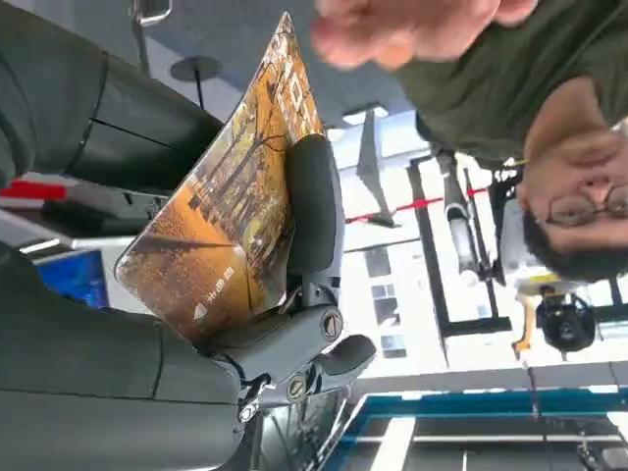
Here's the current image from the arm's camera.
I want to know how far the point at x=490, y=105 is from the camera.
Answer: 0.71 m.
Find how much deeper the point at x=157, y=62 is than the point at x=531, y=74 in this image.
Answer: 1.53 m.
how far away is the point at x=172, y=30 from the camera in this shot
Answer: 1.97 m.
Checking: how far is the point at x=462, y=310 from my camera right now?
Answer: 5.18 m.
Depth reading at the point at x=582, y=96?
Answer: 0.70 m.
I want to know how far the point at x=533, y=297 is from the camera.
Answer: 1.56 m.
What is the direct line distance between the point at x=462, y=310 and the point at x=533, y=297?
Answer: 3.81 m.
